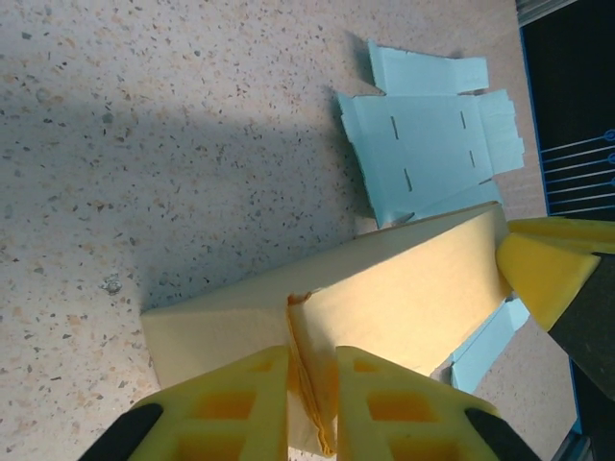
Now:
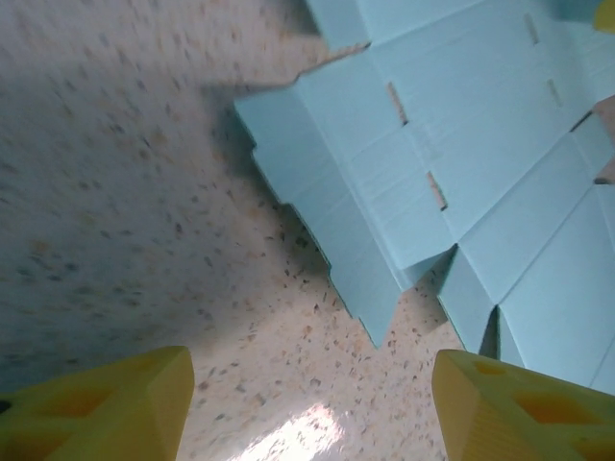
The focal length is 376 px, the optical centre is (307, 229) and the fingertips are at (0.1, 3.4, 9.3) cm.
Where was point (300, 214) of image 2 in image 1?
[356, 151]
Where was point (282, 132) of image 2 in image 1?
[348, 115]
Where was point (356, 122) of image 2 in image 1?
[376, 128]
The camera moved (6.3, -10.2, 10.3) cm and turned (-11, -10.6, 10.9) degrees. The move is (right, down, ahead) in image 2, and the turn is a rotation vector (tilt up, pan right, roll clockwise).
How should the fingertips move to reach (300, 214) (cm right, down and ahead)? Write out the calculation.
Match in image 1: (356, 151)
Lens distortion: small
With the camera's turn undone = (356, 151) rotated by (11, 10.6, -10.9) degrees = (410, 51)
Disparity in y = 51 − 214 = -163 px
Pixels from centre = 51 − 229 = -178 px
Depth = (focal length × move down − pixels from centre × move ahead) ÷ disparity = (376 × (-10.2) − (-178) × 10.3) ÷ (-163) = (-3835.2 − (-1833.4)) ÷ (-163) = -2001.8 ÷ (-163) = 12.3 cm
Right of the camera = (x − centre x) × depth ÷ focal length = (300 − 307) × 12.3 ÷ 376 = -0.2 cm
Down from the camera = (y − centre y) × depth ÷ focal length = (214 − 229) × 12.3 ÷ 376 = -0.5 cm
Offset = (right, down, depth) − fingertips = (-0.2, -0.5, 12.3) − (0.1, 3.4, 9.3) = (-0.3, -3.9, 3.0) cm
Between the fingers? no
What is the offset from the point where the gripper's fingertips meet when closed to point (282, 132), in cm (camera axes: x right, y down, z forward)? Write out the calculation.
Match in image 1: (348, 115)
Lens distortion: small
With the camera's turn undone = (348, 115) rotated by (11, 10.6, -10.9) degrees = (394, 11)
Disparity in y = 11 − 132 = -121 px
Pixels from centre = 11 − 229 = -218 px
Depth = (focal length × move down − pixels from centre × move ahead) ÷ disparity = (376 × (-10.2) − (-218) × 10.3) ÷ (-121) = (-3835.2 − (-2245.4)) ÷ (-121) = -1589.8 ÷ (-121) = 13.1 cm
Right of the camera = (x − centre x) × depth ÷ focal length = (282 − 307) × 13.1 ÷ 376 = -0.9 cm
Down from the camera = (y − centre y) × depth ÷ focal length = (132 − 229) × 13.1 ÷ 376 = -3.4 cm
Offset = (right, down, depth) − fingertips = (-0.9, -3.4, 13.1) − (0.1, 3.4, 9.3) = (-1.0, -6.8, 3.8) cm
Between the fingers? no
